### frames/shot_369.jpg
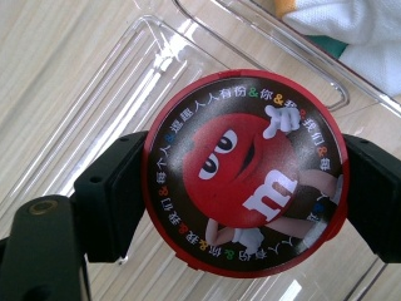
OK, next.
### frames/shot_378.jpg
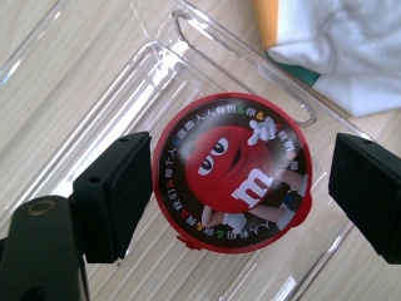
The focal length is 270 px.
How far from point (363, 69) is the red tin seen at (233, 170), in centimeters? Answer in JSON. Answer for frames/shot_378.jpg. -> {"value_cm": 9.7}
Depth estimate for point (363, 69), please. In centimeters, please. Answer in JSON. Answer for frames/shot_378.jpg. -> {"value_cm": 13.4}
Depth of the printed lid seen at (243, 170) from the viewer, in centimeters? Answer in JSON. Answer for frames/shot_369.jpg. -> {"value_cm": 7.3}
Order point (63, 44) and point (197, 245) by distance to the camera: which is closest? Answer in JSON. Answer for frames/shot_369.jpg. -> {"value": "point (197, 245)"}
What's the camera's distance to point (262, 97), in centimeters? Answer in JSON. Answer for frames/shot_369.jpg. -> {"value_cm": 7.3}
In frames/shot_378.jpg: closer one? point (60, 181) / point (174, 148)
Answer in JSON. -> {"value": "point (174, 148)"}
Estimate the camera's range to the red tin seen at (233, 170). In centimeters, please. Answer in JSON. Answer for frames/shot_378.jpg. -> {"value_cm": 9.4}
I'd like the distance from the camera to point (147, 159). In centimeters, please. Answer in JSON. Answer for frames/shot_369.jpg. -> {"value_cm": 7.9}
